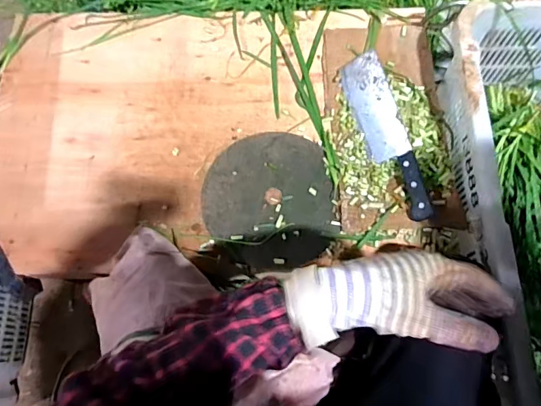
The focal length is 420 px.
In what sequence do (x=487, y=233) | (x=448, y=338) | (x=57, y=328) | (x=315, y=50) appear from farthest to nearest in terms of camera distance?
(x=57, y=328) → (x=315, y=50) → (x=487, y=233) → (x=448, y=338)

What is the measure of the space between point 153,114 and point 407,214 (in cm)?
41.6

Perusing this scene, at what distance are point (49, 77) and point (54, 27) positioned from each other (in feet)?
0.313

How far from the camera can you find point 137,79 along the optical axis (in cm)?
68.1

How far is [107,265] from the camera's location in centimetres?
57.6

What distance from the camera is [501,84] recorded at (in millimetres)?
727

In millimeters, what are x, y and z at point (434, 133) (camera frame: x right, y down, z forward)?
(245, -104, 618)

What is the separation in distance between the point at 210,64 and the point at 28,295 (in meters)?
0.464

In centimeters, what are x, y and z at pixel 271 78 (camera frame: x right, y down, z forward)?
(0.1, -20.2, 67.5)

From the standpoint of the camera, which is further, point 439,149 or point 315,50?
point 315,50

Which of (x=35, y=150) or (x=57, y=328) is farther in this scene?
(x=57, y=328)

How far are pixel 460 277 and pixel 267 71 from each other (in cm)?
47.2

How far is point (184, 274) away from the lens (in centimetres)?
53.2

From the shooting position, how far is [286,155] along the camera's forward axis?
2.073 ft

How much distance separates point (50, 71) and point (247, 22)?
0.337 meters

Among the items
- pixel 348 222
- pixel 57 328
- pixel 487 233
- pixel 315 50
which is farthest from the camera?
pixel 57 328

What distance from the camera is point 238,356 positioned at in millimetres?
328

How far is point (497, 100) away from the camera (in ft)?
2.335

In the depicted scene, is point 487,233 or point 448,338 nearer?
point 448,338

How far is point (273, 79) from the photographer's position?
675mm

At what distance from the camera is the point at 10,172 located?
2.063 ft

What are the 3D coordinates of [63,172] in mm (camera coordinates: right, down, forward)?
(-314, -46, 633)

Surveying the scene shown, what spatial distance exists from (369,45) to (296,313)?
0.520 m
